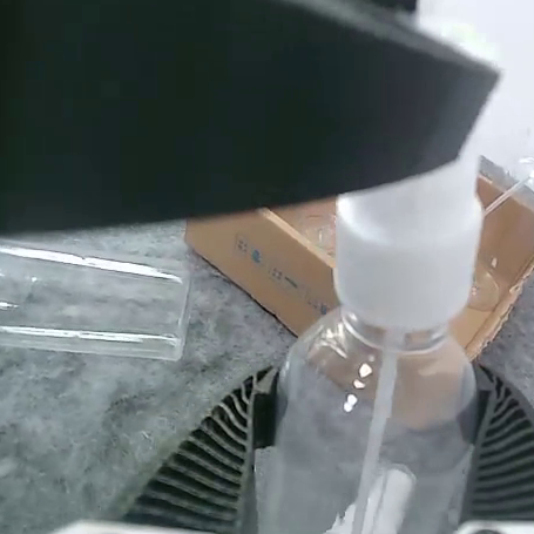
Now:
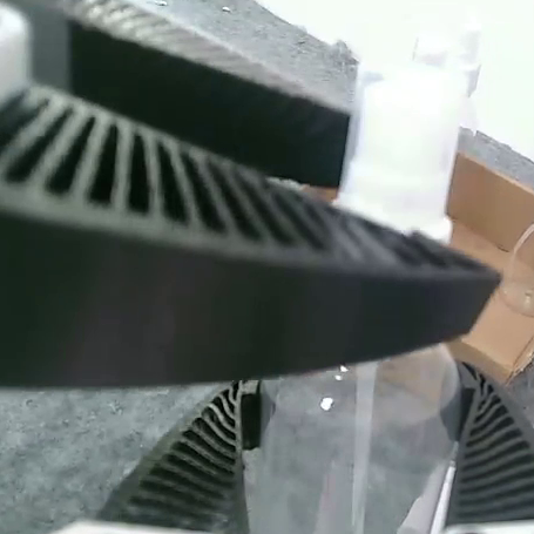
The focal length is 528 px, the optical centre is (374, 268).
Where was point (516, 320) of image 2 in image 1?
[462, 313]
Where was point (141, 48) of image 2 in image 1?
out of view
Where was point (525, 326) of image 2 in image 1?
[472, 318]
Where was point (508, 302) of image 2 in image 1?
hidden
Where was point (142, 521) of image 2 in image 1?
on the gripper
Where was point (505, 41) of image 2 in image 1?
[460, 27]
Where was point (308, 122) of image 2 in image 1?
moved
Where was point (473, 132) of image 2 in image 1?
hidden
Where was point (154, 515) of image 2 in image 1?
on the gripper
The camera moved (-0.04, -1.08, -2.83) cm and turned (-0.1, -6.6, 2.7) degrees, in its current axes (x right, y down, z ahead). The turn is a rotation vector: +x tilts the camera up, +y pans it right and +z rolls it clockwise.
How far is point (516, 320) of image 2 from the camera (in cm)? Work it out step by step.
Match in image 1: (462, 313)
Lens distortion: small
Corrected for the turn = (462, 313) rotated by (0.1, 6.6, -2.7) degrees = (528, 307)
Parallax in y = 307 − 320 = -13 px
Pixels from centre = 307 − 268 = 39 px
Depth = (focal length × move down − pixels from centre × move ahead) ÷ parallax = (528 × (-1.08) − 39 × (-2.83)) ÷ (-13) = (-570.24 − (-110.37)) ÷ (-13) = -459.87 ÷ (-13) = 35.4 cm
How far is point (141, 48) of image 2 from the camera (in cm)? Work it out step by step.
Match in image 1: out of view, so can't triangulate
Depth ≈ 8.6 cm
